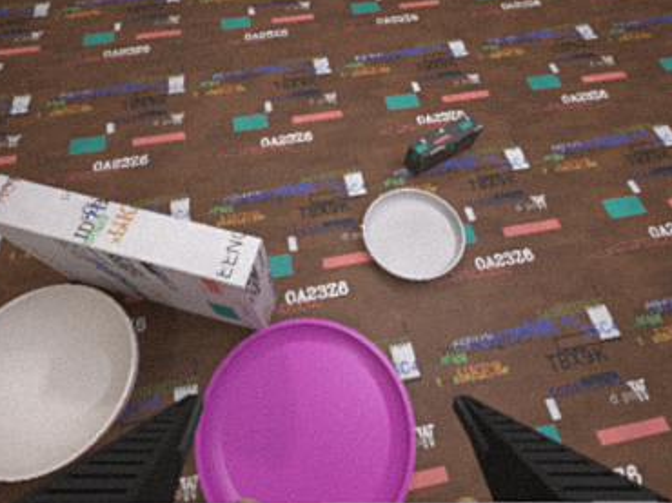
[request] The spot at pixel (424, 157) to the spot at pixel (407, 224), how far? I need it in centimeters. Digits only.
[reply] 6
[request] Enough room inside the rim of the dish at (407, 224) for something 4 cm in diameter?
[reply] yes
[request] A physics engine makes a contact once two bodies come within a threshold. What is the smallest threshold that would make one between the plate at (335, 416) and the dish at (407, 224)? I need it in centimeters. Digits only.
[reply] 6
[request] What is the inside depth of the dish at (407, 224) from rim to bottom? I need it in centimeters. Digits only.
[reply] 1
